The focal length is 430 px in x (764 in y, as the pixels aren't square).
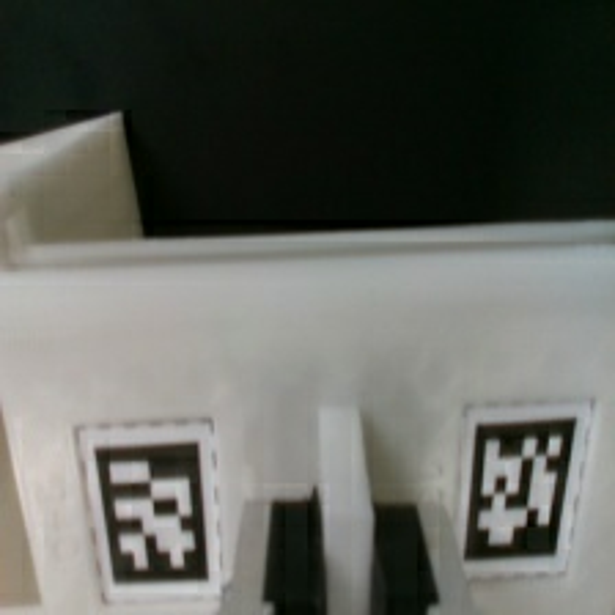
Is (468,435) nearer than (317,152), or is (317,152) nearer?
(468,435)

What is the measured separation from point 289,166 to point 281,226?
11mm

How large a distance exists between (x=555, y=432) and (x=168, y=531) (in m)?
0.099

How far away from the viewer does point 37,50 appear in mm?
127

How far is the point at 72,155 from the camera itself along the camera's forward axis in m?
0.121

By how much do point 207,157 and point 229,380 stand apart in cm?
4.6

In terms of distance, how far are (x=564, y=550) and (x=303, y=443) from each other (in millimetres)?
73

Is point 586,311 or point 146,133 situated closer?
point 586,311

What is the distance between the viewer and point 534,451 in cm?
11.0

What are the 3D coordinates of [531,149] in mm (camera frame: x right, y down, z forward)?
(63, -25, 126)

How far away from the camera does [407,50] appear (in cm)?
12.2

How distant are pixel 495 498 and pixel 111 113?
124mm

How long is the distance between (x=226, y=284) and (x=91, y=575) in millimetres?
60

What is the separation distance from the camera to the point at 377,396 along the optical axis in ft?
0.347

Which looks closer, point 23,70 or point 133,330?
point 133,330

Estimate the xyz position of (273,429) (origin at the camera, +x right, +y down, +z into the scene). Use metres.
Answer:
(-0.010, 0.018, 0.107)

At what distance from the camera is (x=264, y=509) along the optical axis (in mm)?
107

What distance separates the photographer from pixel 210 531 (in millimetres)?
113

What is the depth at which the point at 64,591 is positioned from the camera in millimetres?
113

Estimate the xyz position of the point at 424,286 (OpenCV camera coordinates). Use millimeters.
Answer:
(26, -2, 99)

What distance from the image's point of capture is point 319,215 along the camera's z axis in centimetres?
13.3
